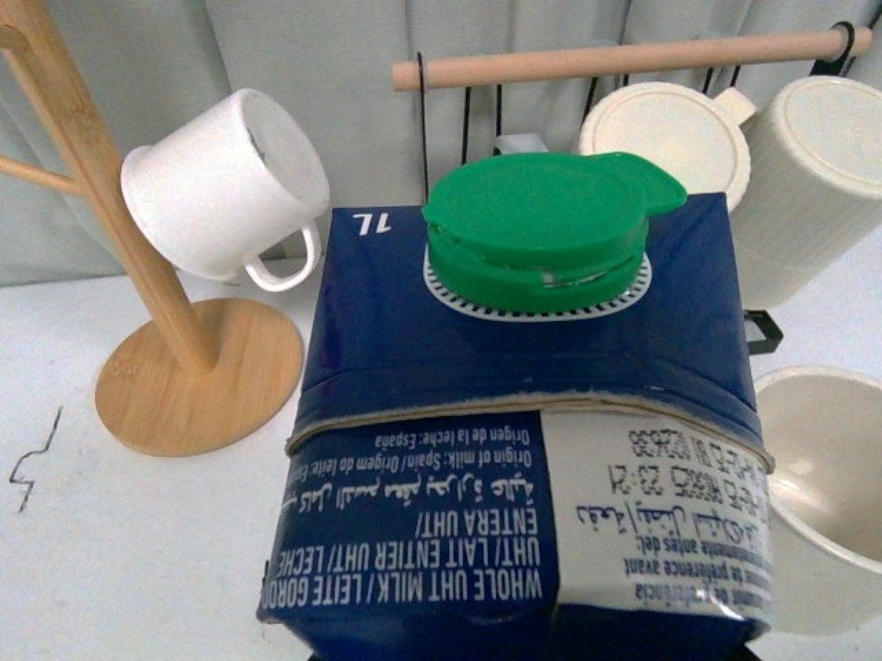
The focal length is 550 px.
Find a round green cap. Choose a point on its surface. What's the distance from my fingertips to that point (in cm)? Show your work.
Where the fingertips would meet: at (489, 455), depth ≈ 10.2 cm
Round green cap: at (542, 232), depth ≈ 7.3 cm
Forward = object depth - fingertip depth = 7.3 - 10.2 = -2.9 cm
Right of the fingertips ≈ 0.4 cm
Down from the fingertips ≈ -3.5 cm
Total distance = sqrt(forward^2 + right^2 + down^2) = sqrt((-2.9)^2 + 0.4^2 + (-3.5)^2) = 4.6 cm
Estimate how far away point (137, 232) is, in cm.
26.4
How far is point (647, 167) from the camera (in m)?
0.097
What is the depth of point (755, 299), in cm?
30.2
